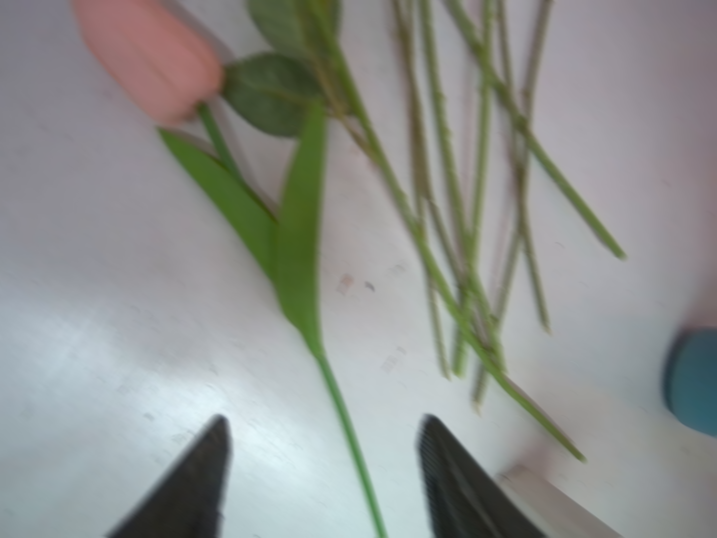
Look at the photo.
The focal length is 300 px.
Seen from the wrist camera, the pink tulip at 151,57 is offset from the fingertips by 58 mm to the left.
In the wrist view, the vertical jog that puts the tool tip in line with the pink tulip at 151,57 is 101 mm up.
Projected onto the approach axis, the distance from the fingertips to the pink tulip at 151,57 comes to 58 mm.
